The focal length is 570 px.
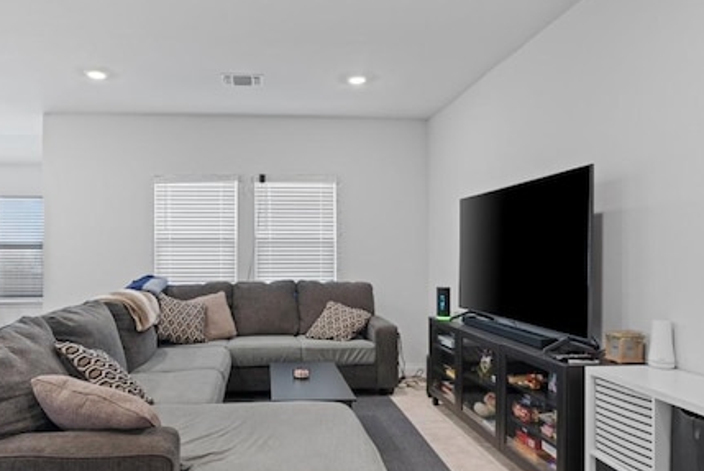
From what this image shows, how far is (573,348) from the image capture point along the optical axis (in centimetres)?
295

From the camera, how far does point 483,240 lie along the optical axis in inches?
160

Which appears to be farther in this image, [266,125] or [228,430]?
[266,125]

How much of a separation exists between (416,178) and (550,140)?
2390mm

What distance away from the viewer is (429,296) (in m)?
5.89

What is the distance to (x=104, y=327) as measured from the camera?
3.03 metres

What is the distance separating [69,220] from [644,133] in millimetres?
4793

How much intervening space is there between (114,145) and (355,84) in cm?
247

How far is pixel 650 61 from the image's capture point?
2771mm

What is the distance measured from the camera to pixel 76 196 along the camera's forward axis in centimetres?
532

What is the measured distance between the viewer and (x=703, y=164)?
8.00ft

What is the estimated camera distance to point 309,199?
19.0ft

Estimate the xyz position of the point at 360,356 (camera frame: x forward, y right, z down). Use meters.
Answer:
(4.81, 0.06, 1.02)

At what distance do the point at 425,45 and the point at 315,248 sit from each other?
252 centimetres

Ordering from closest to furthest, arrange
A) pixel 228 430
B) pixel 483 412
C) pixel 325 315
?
pixel 228 430, pixel 483 412, pixel 325 315

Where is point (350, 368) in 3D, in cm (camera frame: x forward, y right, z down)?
(481, -2, 112)

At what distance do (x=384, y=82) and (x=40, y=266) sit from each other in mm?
4921

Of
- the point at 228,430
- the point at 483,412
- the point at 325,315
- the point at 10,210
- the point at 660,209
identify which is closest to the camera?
the point at 228,430

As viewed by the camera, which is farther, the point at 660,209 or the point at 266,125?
the point at 266,125

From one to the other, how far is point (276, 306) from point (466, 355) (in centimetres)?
201

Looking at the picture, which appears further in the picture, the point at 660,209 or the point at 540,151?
the point at 540,151

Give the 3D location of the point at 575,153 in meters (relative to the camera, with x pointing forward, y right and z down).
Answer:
(3.37, 1.24, -0.46)

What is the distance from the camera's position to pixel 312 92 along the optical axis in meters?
4.90
